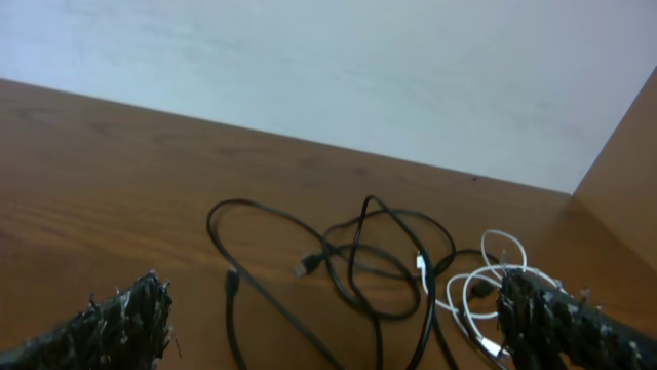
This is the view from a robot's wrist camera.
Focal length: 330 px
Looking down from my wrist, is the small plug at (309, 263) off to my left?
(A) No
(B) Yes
(B)
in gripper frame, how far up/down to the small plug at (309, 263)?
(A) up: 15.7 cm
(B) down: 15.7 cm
(B)
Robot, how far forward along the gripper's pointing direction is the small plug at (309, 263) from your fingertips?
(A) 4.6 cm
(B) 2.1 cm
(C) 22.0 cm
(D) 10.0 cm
(C)
